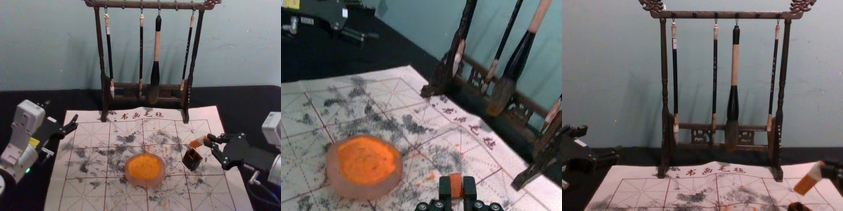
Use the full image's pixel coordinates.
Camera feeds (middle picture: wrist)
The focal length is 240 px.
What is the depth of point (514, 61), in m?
0.342
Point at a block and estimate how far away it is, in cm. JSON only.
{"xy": [456, 186], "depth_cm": 14.0}
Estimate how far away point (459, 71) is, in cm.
49.3
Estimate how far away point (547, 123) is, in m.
0.331
